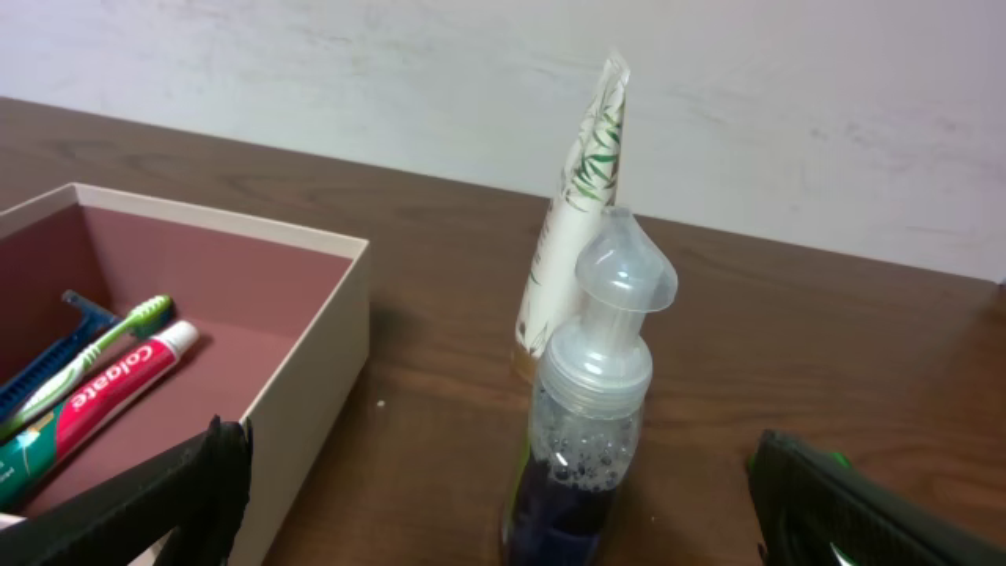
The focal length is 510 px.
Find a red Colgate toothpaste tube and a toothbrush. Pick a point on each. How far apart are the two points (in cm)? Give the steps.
Red Colgate toothpaste tube: pixel (65, 426), depth ≈ 24.8 cm
Toothbrush: pixel (148, 315), depth ≈ 31.1 cm
Offset across the image ≈ 5.1 cm
Depth offset = 31.1 - 24.8 = 6.3 cm
Straight-line distance = sqrt(offset across the image^2 + depth offset^2) = sqrt(5.1^2 + 6.3^2) = 8.1 cm
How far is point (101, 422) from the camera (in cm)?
26.4
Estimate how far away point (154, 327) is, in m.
0.318
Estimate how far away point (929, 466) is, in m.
0.335
